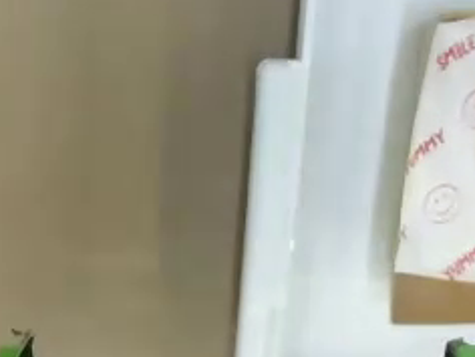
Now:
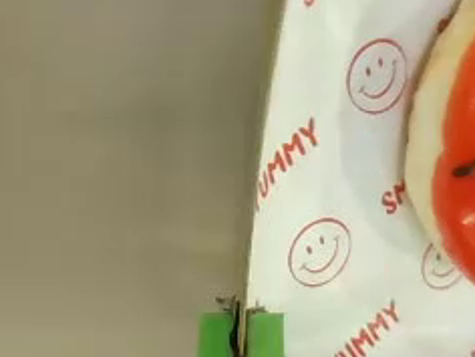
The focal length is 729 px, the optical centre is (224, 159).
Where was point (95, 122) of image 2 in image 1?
[1, 153]
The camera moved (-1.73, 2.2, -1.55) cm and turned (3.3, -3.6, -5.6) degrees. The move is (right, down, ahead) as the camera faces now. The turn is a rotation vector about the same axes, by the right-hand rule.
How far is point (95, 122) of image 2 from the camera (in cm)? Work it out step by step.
In image 1: (1, 153)
Lens distortion: too large to triangulate
Depth ≈ 30.7 cm
